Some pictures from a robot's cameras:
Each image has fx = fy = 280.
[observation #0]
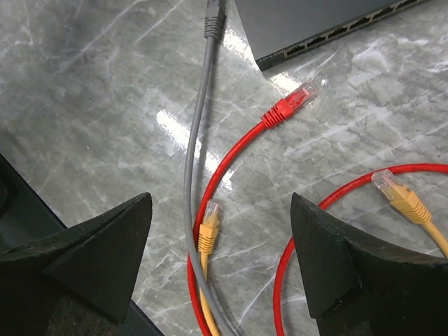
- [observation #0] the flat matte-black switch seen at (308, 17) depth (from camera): 17.8 cm
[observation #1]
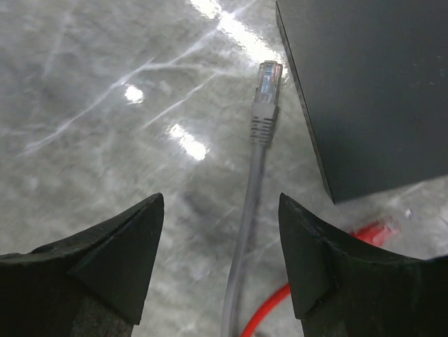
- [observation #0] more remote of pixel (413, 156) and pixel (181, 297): Pixel (181, 297)
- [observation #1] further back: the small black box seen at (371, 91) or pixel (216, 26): Pixel (216, 26)
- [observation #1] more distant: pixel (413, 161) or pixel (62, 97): Pixel (62, 97)
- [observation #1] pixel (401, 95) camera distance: 12.1 cm
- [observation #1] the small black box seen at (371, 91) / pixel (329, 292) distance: 9.2 cm
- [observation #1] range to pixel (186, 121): 16.5 cm
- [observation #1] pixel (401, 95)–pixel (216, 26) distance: 10.0 cm
